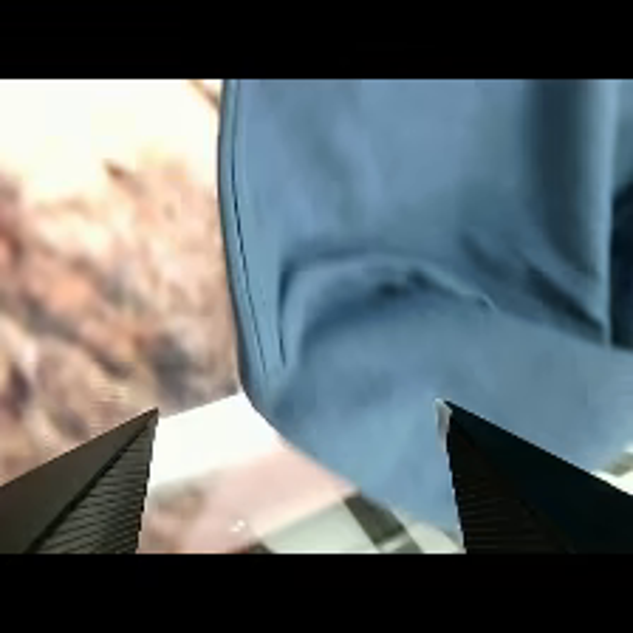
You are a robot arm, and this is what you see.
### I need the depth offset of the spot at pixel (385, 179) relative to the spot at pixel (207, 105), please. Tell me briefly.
The gap is 0.035 m.

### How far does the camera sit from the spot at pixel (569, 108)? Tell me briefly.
0.224 m or so.

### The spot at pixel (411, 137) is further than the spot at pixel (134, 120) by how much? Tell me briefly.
It's 0.041 m deeper.

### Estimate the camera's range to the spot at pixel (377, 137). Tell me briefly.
About 0.208 m from the camera.

